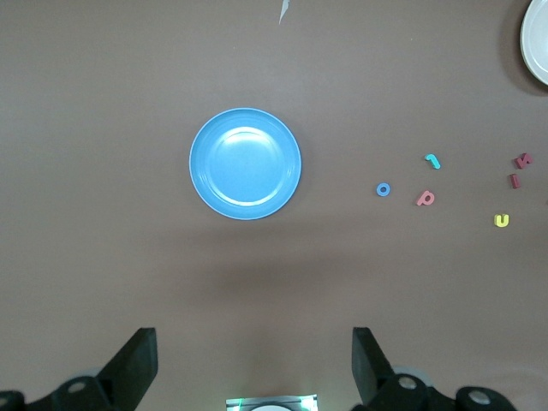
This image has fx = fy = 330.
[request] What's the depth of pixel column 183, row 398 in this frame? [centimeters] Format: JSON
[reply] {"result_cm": 69.9}
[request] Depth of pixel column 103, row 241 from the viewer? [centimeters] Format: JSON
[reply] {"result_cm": 63.3}
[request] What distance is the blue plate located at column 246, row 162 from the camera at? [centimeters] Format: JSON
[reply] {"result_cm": 60.4}
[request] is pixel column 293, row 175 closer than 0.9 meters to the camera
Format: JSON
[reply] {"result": true}
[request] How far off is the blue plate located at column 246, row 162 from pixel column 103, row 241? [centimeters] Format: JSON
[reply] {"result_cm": 31.5}
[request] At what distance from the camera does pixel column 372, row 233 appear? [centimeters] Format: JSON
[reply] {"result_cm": 63.9}
